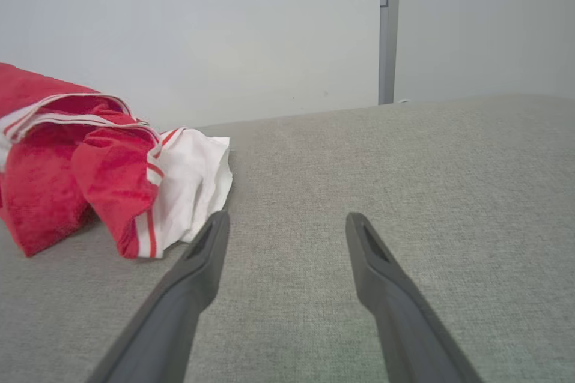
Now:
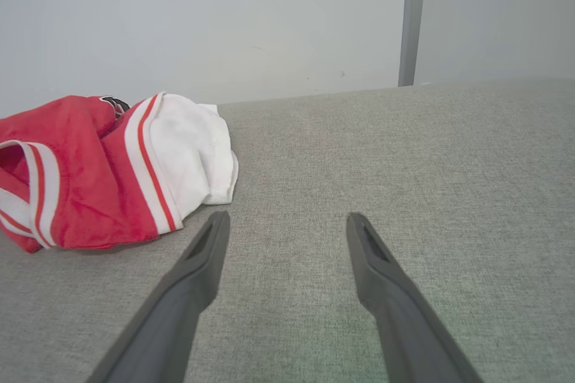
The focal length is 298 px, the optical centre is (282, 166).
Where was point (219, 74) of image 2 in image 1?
[209, 95]
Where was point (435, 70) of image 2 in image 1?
[412, 87]
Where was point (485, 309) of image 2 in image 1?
[439, 300]
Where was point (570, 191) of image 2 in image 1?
[519, 197]
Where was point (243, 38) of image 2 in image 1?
[231, 62]
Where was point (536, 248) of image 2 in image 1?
[486, 247]
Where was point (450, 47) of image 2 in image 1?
[426, 66]
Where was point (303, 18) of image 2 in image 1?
[287, 43]
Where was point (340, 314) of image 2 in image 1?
[316, 309]
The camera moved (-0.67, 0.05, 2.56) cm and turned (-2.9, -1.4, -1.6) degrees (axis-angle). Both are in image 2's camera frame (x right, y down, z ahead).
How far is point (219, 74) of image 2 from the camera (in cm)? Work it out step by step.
Same point in image 1: (209, 95)
Lens distortion: small
Without the rotation = (209, 95) rotated by (2.9, 1.4, 1.6) degrees = (218, 77)
Shift in y = 77 - 74 = 3 px, too small to triangulate
Depth ≈ 57.7 cm
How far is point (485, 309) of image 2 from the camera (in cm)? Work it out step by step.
Same point in image 1: (439, 300)
Lens distortion: too large to triangulate
Depth ≈ 13.4 cm
